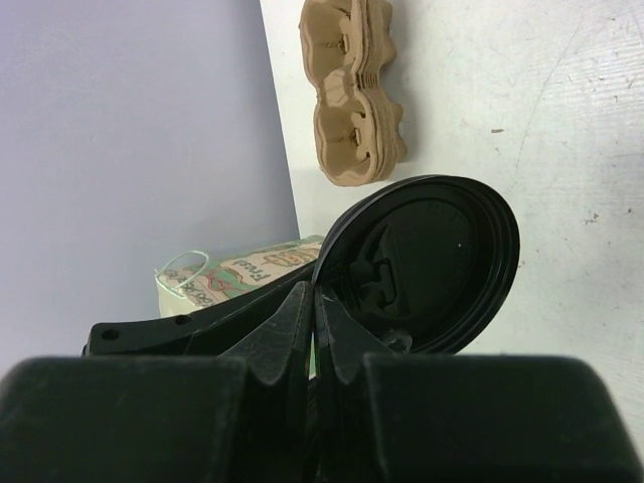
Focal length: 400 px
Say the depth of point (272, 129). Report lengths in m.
Around 0.723 meters
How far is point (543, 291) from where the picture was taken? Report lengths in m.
Around 0.370 meters
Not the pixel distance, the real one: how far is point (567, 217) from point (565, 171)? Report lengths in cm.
Around 4.0 centimeters
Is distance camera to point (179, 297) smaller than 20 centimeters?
No
